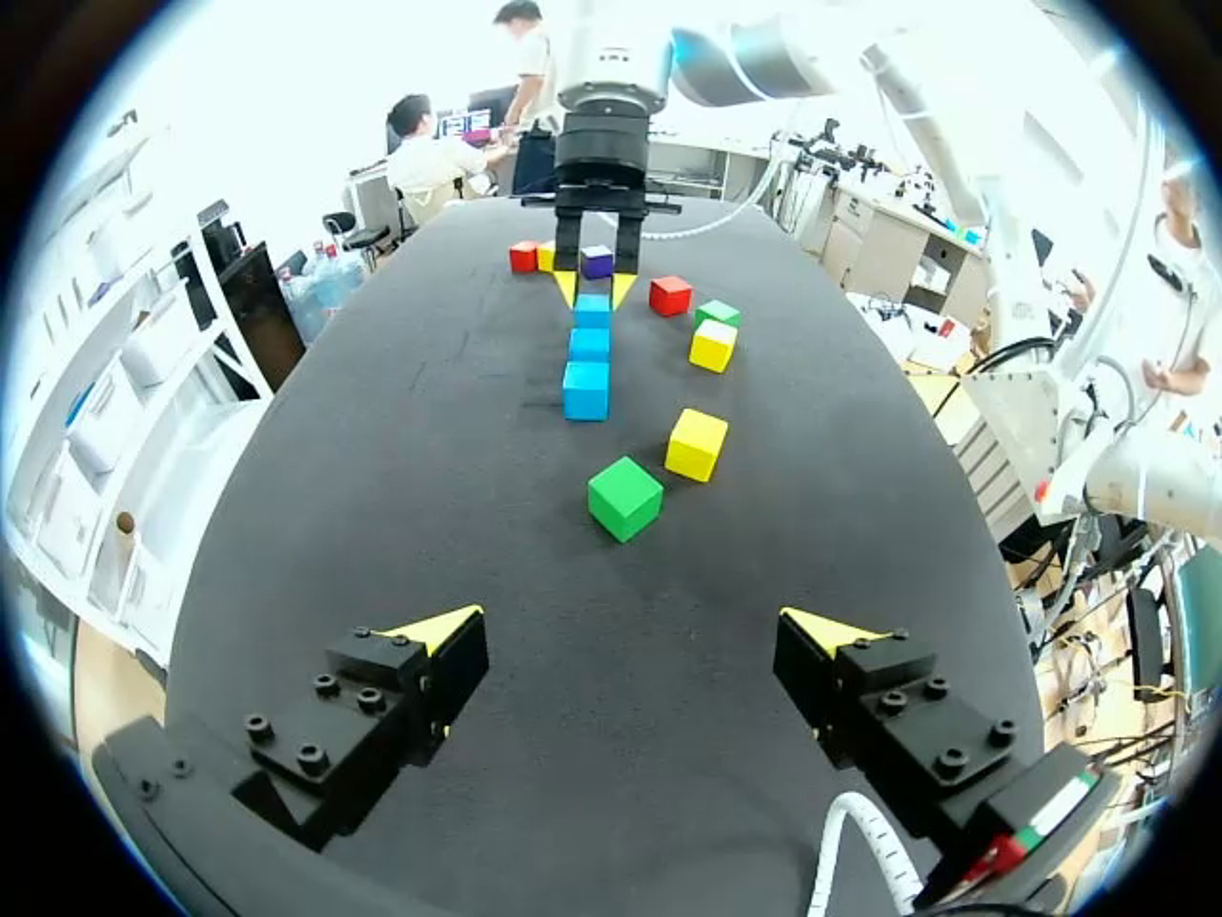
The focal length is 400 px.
Operator: How far from the camera would you say the green cube near (625, 495) is, in centimeters?
Robot: 21.7
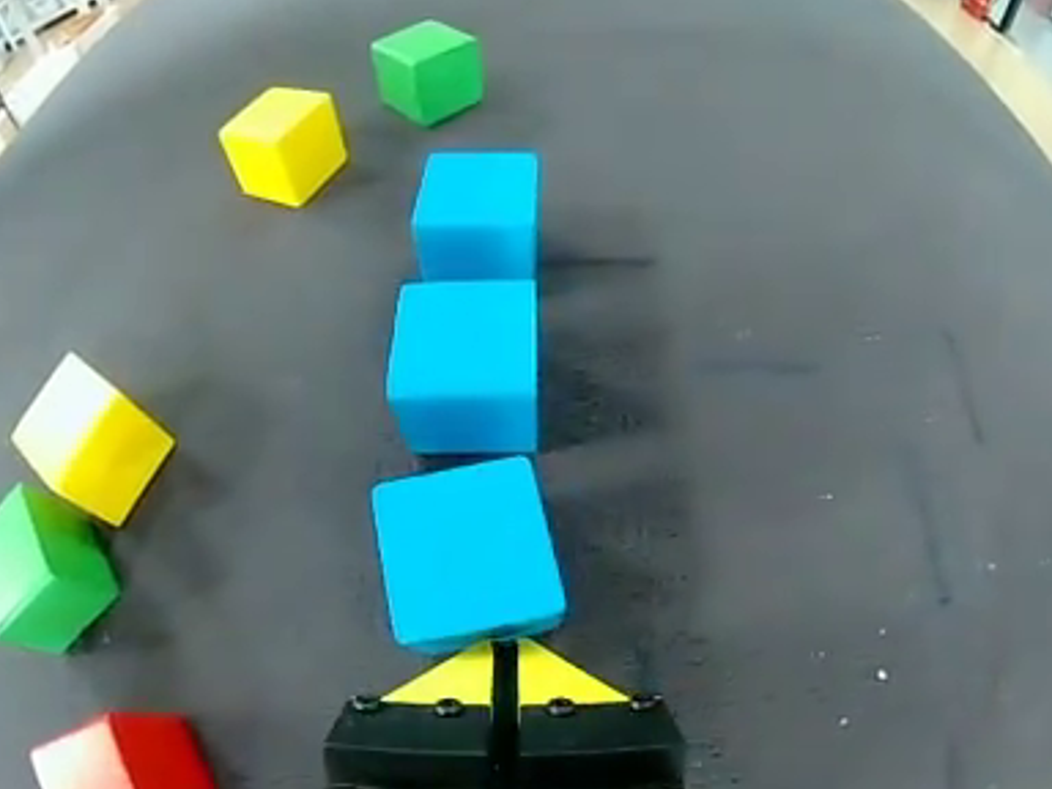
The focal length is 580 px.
Operator: How far from the camera would you say the blue cube near (464, 538) is, in centimeters?
Robot: 9.9
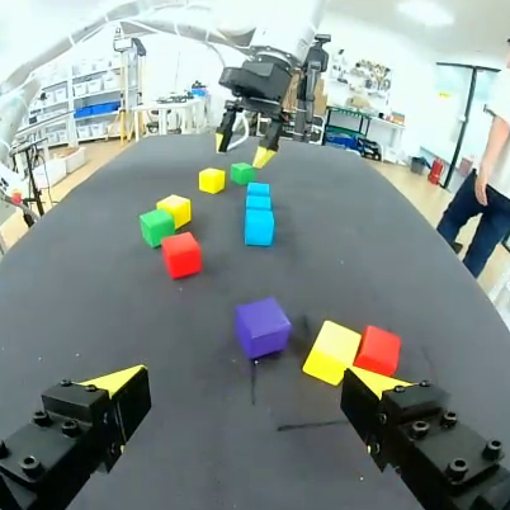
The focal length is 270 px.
Operator: How far from the camera would you say the yellow cube near (336, 345) is, in centimeters?
Robot: 17.1
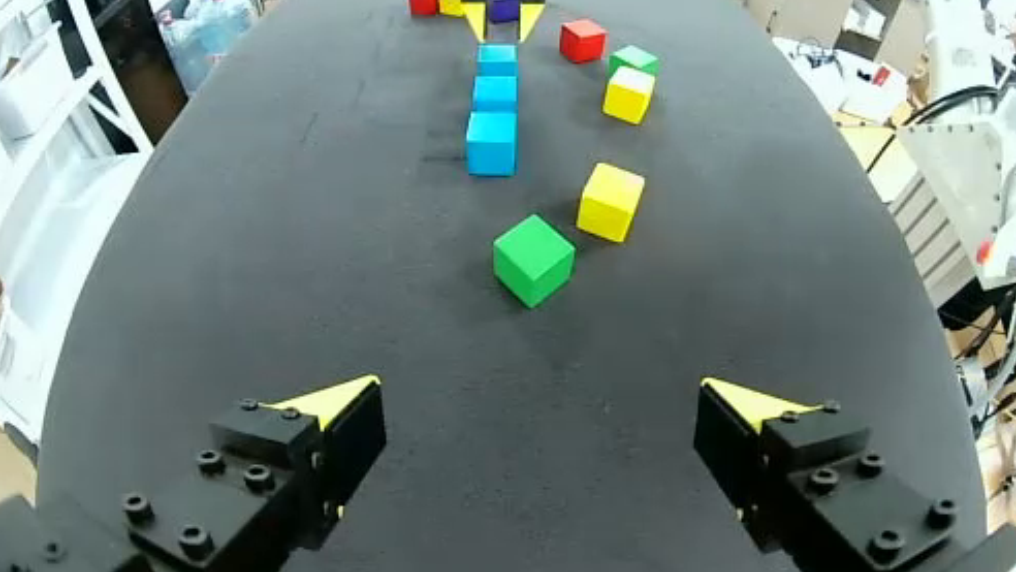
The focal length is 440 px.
Operator: How far from the camera would you say the blue cube near (492, 133) is, in centimeters?
Robot: 27.2
